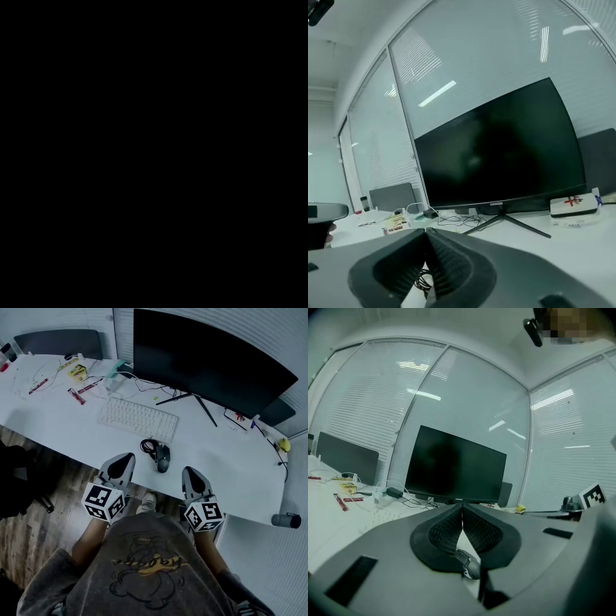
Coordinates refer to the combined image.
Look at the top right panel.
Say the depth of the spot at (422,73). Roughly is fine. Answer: About 30 inches.
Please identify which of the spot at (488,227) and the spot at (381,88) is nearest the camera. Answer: The spot at (488,227).
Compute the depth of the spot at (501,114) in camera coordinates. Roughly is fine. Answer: About 17 inches.
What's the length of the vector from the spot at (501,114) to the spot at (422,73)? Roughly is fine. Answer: About 26 inches.
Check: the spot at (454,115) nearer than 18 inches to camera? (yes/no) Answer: No.
